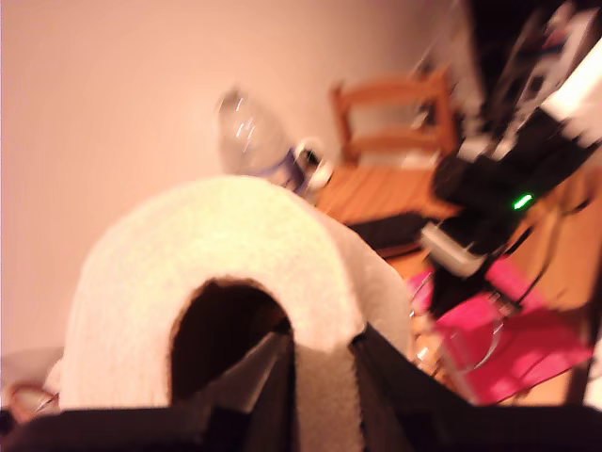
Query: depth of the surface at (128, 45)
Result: 80.9cm
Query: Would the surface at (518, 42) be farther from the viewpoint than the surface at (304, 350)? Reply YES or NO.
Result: YES
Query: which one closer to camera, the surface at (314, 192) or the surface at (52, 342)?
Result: The surface at (52, 342)
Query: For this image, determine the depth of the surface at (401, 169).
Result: 103.2cm
